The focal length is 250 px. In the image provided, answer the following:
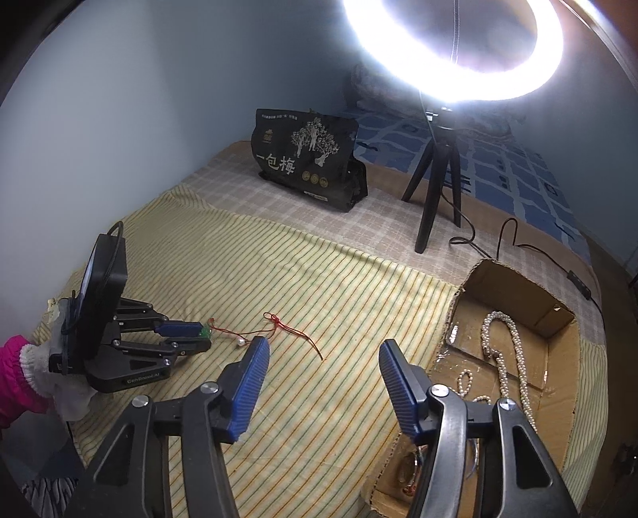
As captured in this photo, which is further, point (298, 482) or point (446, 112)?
point (446, 112)

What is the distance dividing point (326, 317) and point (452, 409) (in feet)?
0.68

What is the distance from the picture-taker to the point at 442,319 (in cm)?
25.4

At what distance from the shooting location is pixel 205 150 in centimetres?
52.3

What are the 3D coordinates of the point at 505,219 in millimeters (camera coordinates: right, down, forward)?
(362, -113, 374)

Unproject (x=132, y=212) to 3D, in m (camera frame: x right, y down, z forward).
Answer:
(-0.423, -0.145, 0.416)

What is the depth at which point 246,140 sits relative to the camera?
0.62m

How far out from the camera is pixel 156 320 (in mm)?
223

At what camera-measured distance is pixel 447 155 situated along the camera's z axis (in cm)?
26.1

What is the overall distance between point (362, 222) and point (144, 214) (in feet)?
1.46

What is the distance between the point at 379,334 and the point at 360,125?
0.79 m

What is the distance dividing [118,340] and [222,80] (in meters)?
0.63

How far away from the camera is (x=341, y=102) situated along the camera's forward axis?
0.91 meters

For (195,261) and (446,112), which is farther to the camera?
(195,261)

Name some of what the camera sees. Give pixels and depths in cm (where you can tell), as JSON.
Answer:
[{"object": "ring light", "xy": [453, 44]}, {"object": "cardboard box", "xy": [557, 350]}, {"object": "pink sleeve", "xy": [16, 377]}, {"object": "black snack bag", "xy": [307, 159], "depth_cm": 36.8}]

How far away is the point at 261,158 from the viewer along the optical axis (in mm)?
429

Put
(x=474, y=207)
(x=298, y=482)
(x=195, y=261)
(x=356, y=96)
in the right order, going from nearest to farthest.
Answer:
(x=298, y=482)
(x=195, y=261)
(x=474, y=207)
(x=356, y=96)

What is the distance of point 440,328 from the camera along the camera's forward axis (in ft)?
0.81
